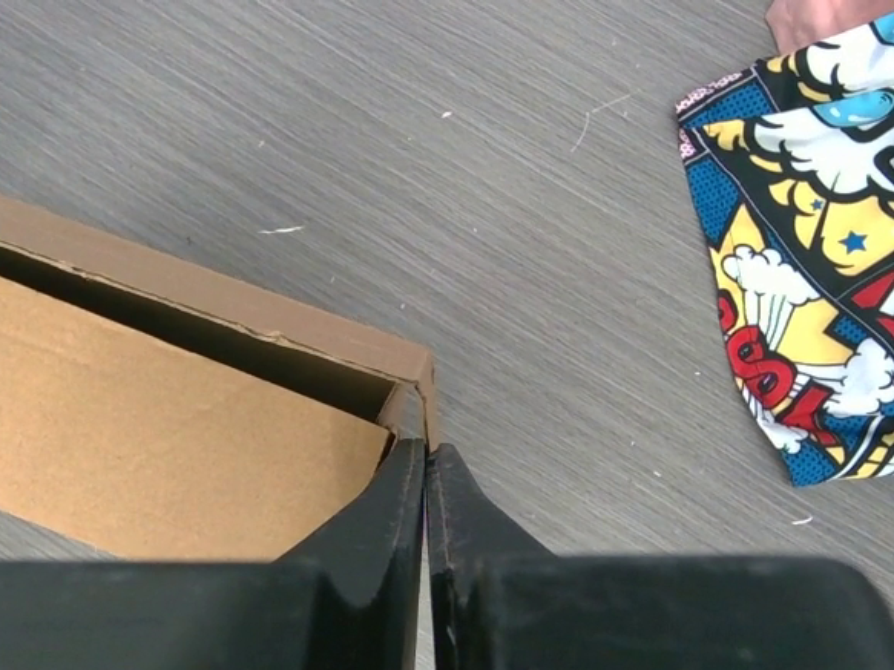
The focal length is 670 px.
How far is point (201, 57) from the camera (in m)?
0.400
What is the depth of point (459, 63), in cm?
41.1
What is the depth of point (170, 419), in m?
0.181
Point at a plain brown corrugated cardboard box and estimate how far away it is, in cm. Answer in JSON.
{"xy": [106, 390], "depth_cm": 18.1}
